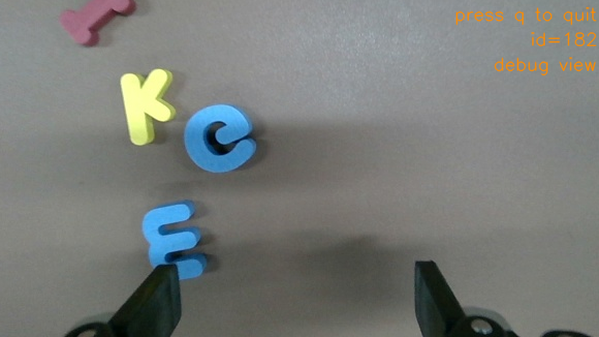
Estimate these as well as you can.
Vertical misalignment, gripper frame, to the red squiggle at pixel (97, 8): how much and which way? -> up by 0.109 m
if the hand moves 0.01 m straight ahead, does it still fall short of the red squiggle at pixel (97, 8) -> yes
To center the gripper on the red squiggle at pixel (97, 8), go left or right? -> left
